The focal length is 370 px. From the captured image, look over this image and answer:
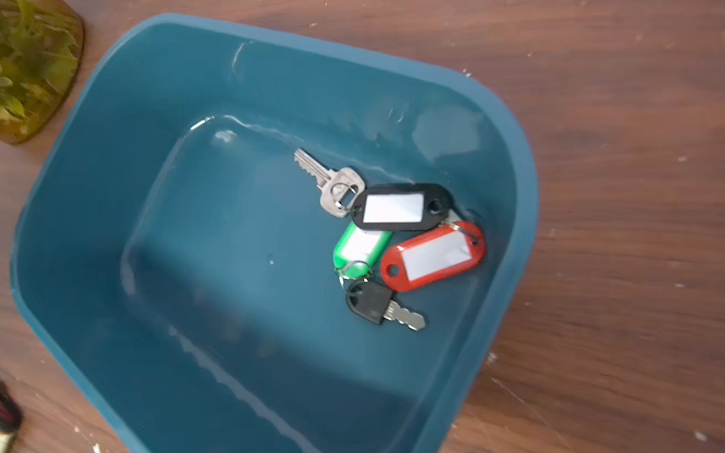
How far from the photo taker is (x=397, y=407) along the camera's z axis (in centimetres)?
16.8

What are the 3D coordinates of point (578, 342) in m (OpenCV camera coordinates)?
(0.087, 0.045, 0.158)

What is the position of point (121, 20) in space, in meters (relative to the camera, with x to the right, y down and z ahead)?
(-0.240, -0.189, 0.364)

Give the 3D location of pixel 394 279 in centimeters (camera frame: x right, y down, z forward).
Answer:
(1.5, 2.5, 18.0)

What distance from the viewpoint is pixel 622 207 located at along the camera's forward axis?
0.171 meters

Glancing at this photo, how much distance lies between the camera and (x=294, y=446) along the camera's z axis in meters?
0.170

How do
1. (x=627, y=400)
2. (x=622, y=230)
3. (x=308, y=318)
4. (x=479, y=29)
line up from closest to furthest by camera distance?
1. (x=627, y=400)
2. (x=622, y=230)
3. (x=308, y=318)
4. (x=479, y=29)

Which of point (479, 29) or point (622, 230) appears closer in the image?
point (622, 230)

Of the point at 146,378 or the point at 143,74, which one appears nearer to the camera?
the point at 146,378

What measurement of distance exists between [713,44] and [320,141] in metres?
0.178

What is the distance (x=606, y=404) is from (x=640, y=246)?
0.200ft

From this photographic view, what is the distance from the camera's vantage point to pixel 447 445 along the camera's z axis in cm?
15.8

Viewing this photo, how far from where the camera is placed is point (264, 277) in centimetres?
21.1

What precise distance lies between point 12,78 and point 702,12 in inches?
18.96

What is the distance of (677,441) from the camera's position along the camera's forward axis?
0.456 ft

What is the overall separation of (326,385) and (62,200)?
0.187m

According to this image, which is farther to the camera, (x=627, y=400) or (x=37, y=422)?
(x=37, y=422)

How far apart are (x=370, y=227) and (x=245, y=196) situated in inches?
3.66

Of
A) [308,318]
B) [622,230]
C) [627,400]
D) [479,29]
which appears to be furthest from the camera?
[479,29]

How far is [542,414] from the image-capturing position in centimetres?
15.2

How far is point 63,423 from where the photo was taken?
226 mm

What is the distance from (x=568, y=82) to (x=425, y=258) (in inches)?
4.11

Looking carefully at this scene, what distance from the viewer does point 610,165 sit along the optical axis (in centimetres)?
17.8
